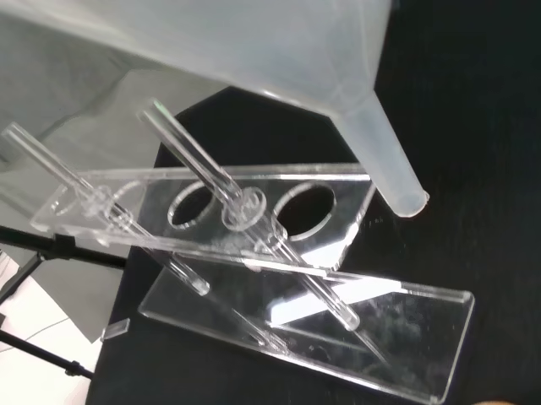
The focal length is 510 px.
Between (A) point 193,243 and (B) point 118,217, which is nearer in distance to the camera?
(A) point 193,243

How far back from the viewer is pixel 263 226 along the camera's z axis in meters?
0.333

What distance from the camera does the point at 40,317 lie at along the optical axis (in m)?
2.142

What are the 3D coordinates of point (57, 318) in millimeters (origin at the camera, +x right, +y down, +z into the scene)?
(-854, 459, 2065)

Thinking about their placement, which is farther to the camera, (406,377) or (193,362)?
(193,362)

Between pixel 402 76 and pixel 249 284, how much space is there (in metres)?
0.334

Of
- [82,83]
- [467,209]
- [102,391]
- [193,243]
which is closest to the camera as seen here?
[193,243]

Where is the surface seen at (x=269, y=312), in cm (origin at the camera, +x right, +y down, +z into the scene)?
(-0.4, 11.3, 53.3)

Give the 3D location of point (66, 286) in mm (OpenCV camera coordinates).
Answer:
(-566, 229, 1428)

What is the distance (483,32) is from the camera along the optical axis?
0.636 meters

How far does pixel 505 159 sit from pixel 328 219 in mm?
275

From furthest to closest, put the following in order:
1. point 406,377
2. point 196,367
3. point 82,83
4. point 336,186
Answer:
point 82,83 > point 196,367 > point 406,377 > point 336,186

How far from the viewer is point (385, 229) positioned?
524 mm

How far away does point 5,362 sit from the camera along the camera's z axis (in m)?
2.064

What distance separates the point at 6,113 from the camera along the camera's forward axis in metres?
1.382

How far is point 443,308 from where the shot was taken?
43.3 centimetres

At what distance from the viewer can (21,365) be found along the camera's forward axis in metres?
1.986

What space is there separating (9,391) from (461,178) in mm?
1965

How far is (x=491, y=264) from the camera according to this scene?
1.435 feet

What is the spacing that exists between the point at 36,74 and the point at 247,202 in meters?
1.190

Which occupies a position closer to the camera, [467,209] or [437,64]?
[467,209]

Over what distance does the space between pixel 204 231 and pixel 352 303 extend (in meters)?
0.188

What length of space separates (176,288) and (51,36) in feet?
3.073
